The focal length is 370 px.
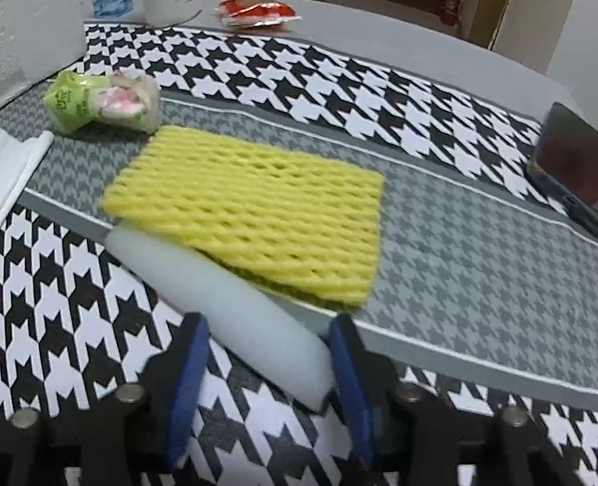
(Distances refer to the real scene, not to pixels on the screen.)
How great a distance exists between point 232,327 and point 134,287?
4.6 centimetres

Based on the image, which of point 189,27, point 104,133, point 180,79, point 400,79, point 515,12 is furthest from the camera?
point 515,12

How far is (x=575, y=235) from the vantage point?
0.183 metres

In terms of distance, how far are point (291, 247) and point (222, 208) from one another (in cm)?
3.2

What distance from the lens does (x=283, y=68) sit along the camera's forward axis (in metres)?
0.255

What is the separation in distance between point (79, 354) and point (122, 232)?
5.2 cm

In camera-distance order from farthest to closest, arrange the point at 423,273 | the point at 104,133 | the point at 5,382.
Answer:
the point at 104,133, the point at 423,273, the point at 5,382

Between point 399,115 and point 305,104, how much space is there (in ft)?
0.212

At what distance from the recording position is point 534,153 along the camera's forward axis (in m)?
0.213

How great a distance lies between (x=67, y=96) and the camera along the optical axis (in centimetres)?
16.6

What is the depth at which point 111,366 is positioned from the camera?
114 millimetres

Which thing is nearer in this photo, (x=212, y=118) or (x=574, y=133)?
(x=212, y=118)

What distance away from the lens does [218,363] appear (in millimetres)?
122

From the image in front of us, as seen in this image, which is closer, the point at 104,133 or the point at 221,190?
the point at 221,190

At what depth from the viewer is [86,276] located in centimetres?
13.5

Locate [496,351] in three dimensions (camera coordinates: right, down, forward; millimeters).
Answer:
(85, 46, 135)

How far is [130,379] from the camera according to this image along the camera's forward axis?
0.113 meters

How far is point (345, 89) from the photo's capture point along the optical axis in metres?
0.243

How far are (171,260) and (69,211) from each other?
0.234 ft

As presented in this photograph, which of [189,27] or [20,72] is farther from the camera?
[189,27]

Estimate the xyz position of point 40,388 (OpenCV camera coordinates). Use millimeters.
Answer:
(-94, 56, 103)

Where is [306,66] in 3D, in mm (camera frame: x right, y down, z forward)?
(7, -135, 259)

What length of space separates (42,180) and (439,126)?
25.2 centimetres
